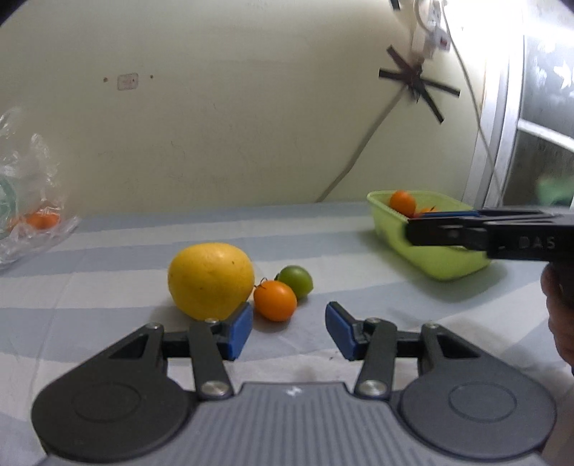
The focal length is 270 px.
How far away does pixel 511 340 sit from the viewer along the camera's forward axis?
0.588ft

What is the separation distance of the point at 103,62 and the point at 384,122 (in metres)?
0.491

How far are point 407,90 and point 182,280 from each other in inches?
19.85

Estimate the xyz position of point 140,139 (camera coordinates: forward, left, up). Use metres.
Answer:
(0.335, 0.229, 0.160)

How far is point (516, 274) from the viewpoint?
0.916ft

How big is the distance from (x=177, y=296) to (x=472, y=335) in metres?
0.244

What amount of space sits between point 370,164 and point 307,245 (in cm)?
25.8

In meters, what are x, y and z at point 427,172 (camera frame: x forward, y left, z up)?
(0.531, -0.299, 0.164)

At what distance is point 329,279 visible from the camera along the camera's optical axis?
25.6 centimetres

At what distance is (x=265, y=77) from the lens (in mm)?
348

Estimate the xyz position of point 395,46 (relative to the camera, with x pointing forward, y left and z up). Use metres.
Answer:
(0.367, -0.189, 0.370)

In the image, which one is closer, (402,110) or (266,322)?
(266,322)

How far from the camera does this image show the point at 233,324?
0.104m

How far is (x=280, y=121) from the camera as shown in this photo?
39.2 centimetres

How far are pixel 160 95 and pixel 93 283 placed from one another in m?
0.277

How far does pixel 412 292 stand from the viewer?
0.243m

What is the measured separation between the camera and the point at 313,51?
344mm

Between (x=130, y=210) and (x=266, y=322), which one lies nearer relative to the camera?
(x=266, y=322)

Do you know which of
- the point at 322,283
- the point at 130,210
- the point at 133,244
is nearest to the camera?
the point at 322,283

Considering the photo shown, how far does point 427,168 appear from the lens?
525 millimetres

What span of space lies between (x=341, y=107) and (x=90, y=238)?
441 millimetres

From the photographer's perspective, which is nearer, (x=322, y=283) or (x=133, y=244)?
(x=322, y=283)

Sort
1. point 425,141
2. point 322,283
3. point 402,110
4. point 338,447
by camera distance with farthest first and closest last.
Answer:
point 425,141 → point 402,110 → point 322,283 → point 338,447
